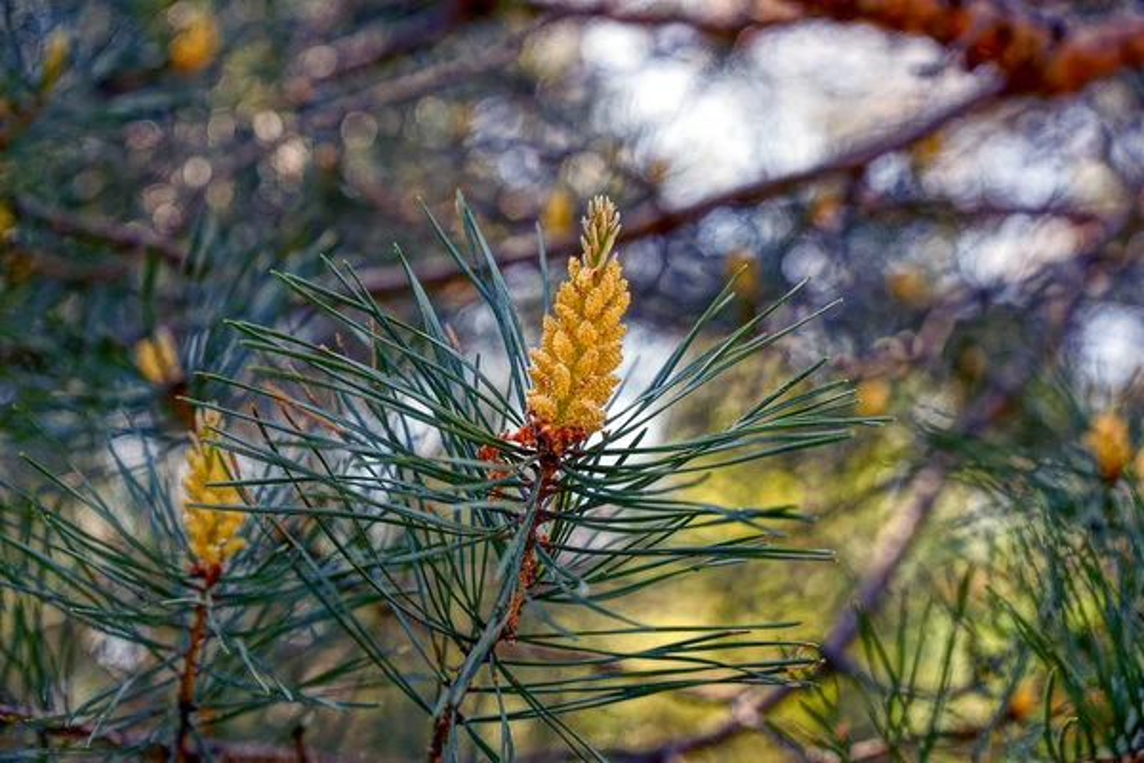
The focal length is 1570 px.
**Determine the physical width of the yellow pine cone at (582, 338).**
14 millimetres.

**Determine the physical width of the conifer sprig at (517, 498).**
117 millimetres.

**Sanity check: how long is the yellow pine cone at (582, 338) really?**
44 millimetres.

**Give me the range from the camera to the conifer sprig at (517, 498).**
288 millimetres.

